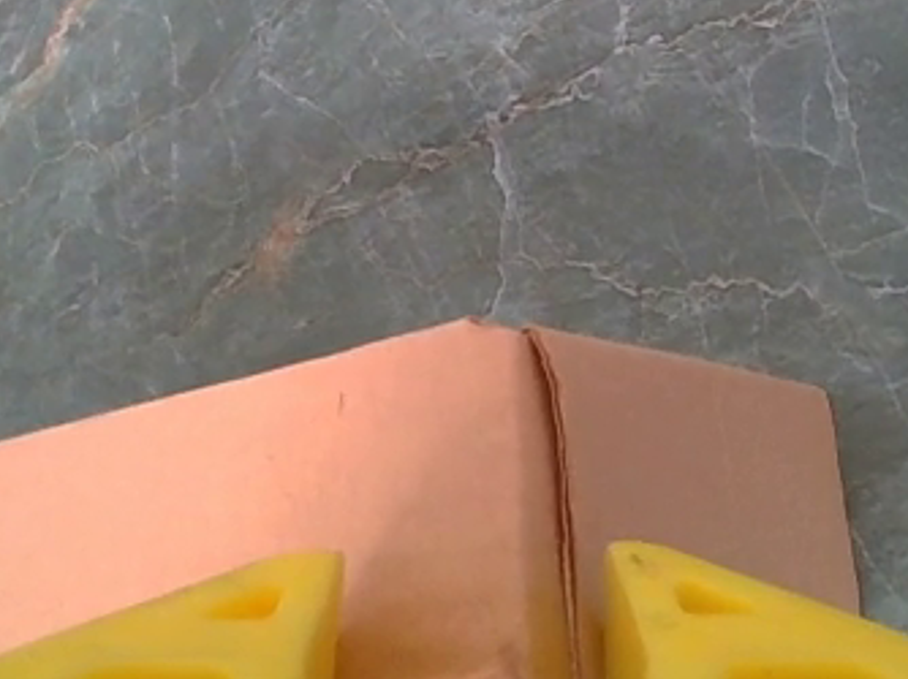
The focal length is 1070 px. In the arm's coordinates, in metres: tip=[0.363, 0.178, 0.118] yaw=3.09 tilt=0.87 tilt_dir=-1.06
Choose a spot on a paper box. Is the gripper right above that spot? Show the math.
Paper box: pixel (471, 457)
Going straight down, the gripper lands at: (482, 596)
Offset right in the image ≈ -0.001 m
Offset up in the image ≈ 0.012 m
Image right, in the arm's axes = (cos(yaw), sin(yaw)) = (cos(3.09), sin(3.09)) = (-0.999, 0.052)
Image up, in the arm's axes = (-sin(yaw), cos(yaw)) = (-0.052, -0.999)
Move = offset right · image right + offset up · image up = -0.001 · (-0.999, 0.052) + 0.012 · (-0.052, -0.999) = (0.000, -0.012) m
Target = tip + move = (0.363, 0.178) + (0.000, -0.012) = (0.363, 0.166) m
Distance to move = √(0.000² + (-0.012)²) = 0.012 m
Lined up (within 0.02 m)? 0.012 < 0.02, so yes
